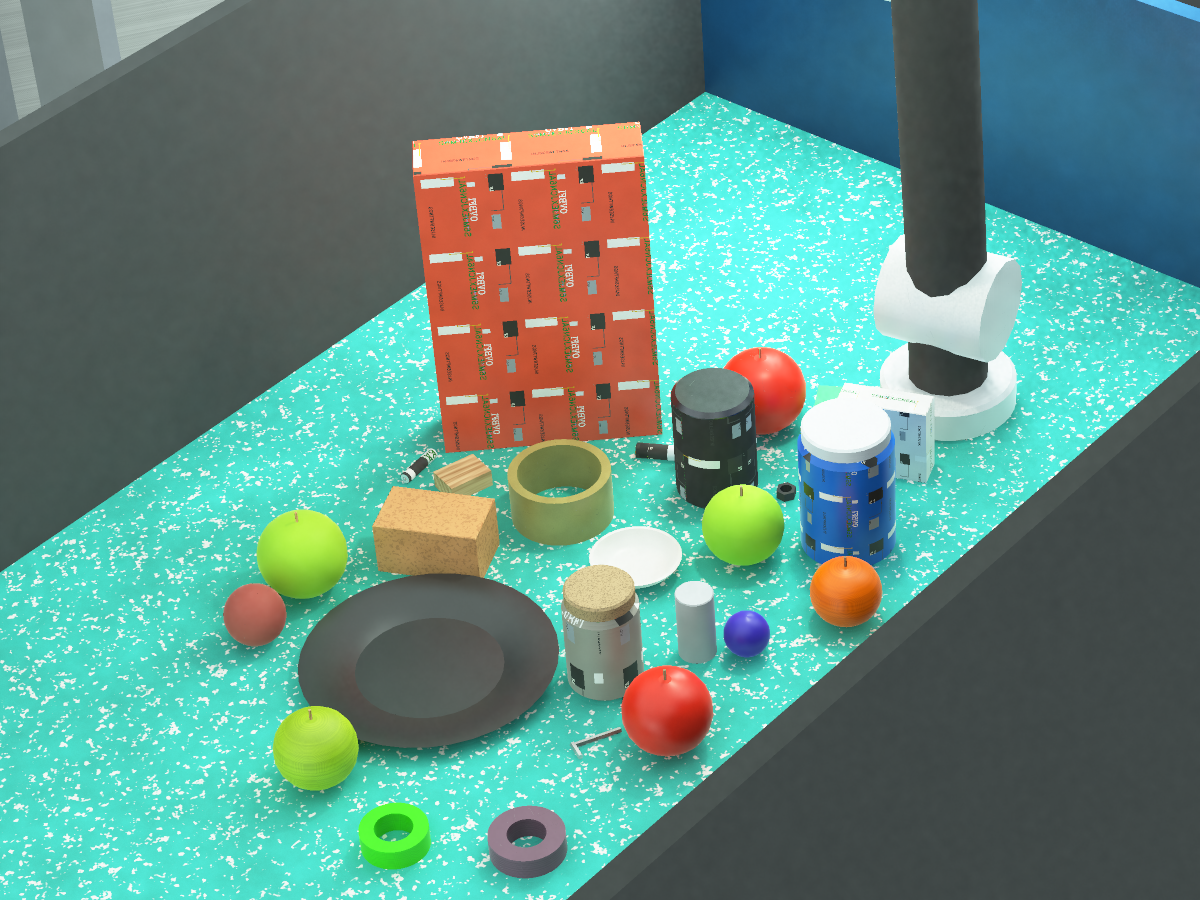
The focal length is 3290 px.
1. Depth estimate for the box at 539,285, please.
2.94 metres.
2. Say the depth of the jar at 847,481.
2.81 metres.
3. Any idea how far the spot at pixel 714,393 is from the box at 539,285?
0.18 metres.
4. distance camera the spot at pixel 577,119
3.36 metres.
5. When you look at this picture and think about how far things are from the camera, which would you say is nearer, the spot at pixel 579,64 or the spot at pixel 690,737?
The spot at pixel 690,737.
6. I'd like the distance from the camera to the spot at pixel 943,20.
2.74 metres.
